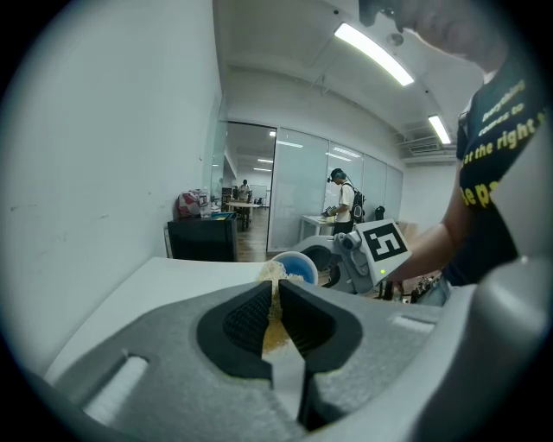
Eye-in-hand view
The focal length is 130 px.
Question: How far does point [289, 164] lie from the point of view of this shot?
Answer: That's 225 centimeters.

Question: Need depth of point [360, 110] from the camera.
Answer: It's about 225 centimeters away.

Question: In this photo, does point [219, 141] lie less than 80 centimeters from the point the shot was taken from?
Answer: no

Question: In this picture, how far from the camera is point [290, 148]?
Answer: Approximately 220 centimeters.

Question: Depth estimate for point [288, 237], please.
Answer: About 255 centimeters.

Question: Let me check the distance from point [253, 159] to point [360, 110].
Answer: 289 centimeters

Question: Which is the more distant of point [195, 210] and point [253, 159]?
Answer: The farther one is point [253, 159].

